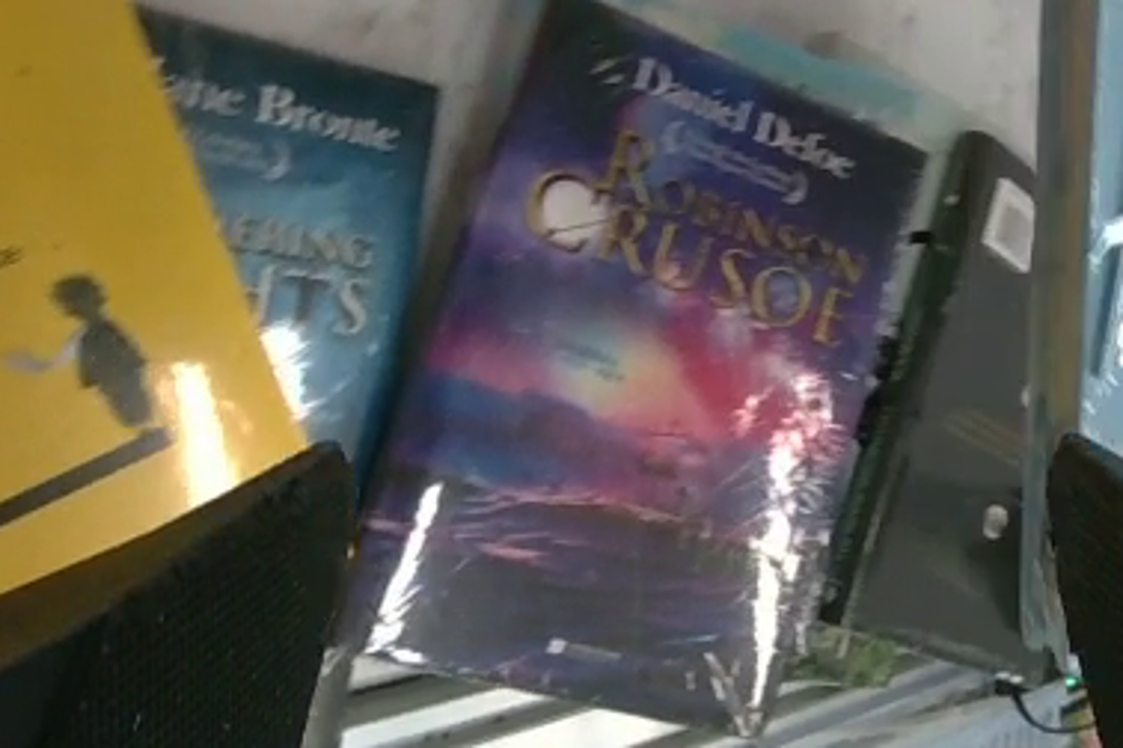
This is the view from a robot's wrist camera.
Suppose the camera faces due south. Is the dark blue book seen at (616, 461) on the west or east side of the yellow book seen at (4, 366)? West.
Which side of the yellow book seen at (4, 366), left or right in the image, would need padding to protect it from a sideways knock against the dark blue book seen at (616, 461)? Right.
